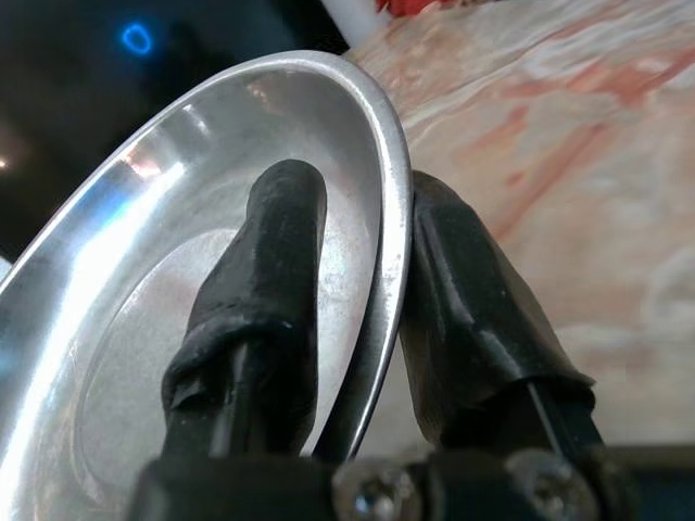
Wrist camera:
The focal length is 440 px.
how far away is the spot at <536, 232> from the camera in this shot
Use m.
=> 0.231
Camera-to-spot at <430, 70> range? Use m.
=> 0.523
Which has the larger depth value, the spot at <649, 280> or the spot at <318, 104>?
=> spot at <649, 280>
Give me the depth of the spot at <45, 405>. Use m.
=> 0.179
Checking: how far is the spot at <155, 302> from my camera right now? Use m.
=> 0.178
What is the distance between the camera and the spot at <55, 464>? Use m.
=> 0.158
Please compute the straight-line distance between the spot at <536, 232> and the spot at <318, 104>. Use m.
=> 0.151
